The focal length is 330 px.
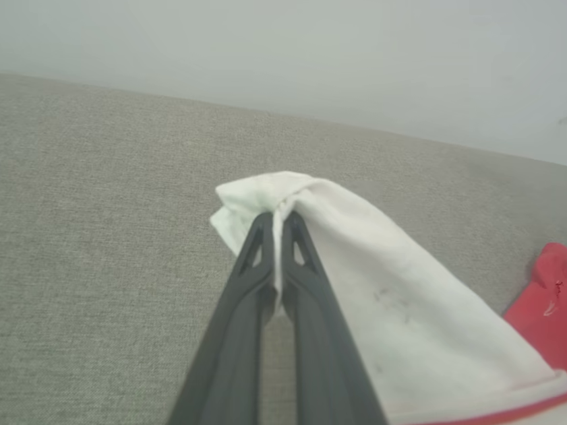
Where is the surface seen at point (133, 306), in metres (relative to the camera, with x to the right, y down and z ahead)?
(-0.086, 0.054, 0.193)

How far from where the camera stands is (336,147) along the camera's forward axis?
1.239 ft

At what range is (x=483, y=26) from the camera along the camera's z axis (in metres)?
0.527

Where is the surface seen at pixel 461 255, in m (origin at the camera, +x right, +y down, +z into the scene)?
(0.154, 0.037, 0.283)

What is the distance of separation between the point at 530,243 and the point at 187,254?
0.323 m

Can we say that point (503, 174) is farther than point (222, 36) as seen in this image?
No

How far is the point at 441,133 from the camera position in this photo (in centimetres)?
67.5

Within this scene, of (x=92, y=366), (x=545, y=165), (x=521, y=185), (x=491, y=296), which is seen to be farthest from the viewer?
(x=545, y=165)

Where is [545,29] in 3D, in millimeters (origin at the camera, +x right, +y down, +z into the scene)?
(463, -324, 537)

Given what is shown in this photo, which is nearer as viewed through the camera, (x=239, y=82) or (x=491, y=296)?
(x=491, y=296)

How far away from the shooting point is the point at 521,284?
275 mm

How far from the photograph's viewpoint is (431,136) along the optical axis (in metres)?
0.677

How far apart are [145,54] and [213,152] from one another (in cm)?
31.2

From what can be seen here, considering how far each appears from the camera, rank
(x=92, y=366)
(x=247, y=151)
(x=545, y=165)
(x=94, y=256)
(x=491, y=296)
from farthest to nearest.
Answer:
(x=545, y=165)
(x=247, y=151)
(x=491, y=296)
(x=94, y=256)
(x=92, y=366)

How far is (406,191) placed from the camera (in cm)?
33.4

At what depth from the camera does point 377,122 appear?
2.095 feet

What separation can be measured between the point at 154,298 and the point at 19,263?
0.081 metres

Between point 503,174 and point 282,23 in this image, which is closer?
point 503,174

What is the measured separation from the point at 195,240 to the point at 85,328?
3.25 inches

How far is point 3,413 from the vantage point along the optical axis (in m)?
0.149

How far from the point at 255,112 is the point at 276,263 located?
0.353m

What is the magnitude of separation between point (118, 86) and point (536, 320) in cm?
62.4

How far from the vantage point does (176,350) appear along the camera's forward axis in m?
0.182
